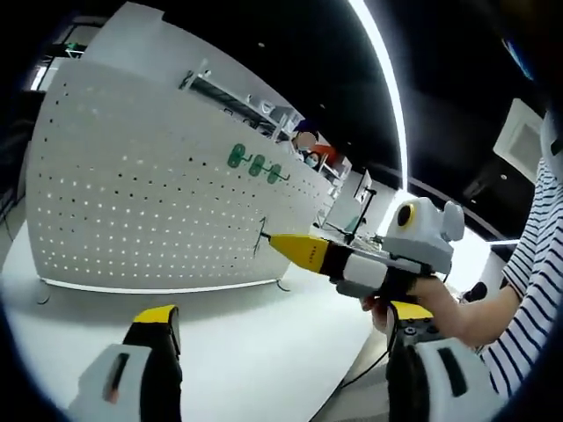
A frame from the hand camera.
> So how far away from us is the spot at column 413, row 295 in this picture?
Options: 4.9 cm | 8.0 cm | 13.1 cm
13.1 cm
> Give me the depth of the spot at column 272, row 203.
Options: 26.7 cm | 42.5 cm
42.5 cm
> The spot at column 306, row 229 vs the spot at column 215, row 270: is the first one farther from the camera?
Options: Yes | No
Yes
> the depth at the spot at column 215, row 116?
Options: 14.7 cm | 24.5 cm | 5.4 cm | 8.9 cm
24.5 cm
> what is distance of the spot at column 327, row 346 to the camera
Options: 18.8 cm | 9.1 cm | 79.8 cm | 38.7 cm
38.7 cm
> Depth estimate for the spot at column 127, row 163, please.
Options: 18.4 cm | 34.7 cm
18.4 cm
